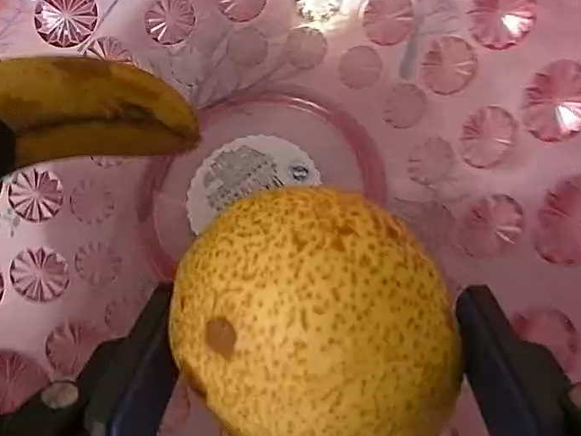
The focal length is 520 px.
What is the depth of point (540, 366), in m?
0.081
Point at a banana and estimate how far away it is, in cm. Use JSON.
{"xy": [59, 107], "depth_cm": 13.4}
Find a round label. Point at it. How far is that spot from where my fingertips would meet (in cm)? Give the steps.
Where the fingertips would meet: at (326, 299), depth ≈ 12.9 cm
Round label: at (252, 164), depth ≈ 20.5 cm
Forward = object depth − fingertip depth = 20.5 − 12.9 = 7.6 cm
Right of the fingertips ≈ -2.9 cm
Down from the fingertips ≈ -3.3 cm
Total distance = √(forward² + right² + down²) = √(7.6² + (-2.9)² + (-3.3)²) = 8.8 cm
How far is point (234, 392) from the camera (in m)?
0.081
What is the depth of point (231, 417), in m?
0.082
